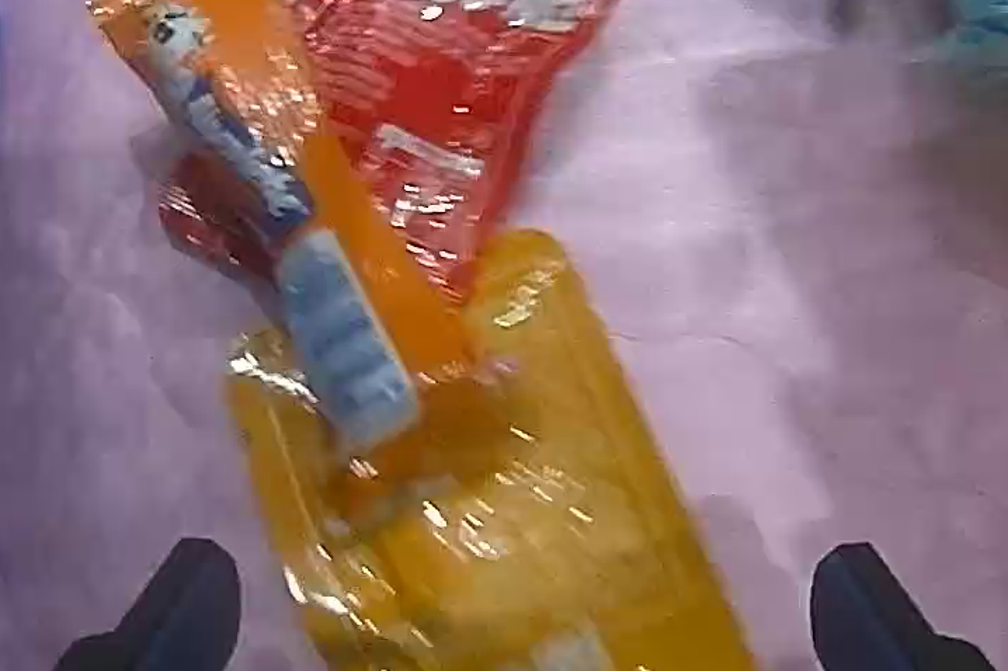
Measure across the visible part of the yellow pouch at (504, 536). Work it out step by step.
Physical size ≈ 5.8 cm
Endpoints: (302, 617), (667, 472)
Size in pixels = √((667 - 302)² + (617 - 472)²) = 393 px
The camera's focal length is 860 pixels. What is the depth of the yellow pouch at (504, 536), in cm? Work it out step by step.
Depth = focal length × physical size / size in pixels = 860 × 5.8 / 393 = 12.7 cm
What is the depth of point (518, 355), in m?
0.133
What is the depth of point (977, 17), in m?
0.132
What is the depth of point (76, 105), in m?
0.159
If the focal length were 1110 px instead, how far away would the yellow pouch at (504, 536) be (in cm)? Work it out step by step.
Depth = focal length × physical size / size in pixels = 1110 × 5.8 / 393 = 16.4 cm
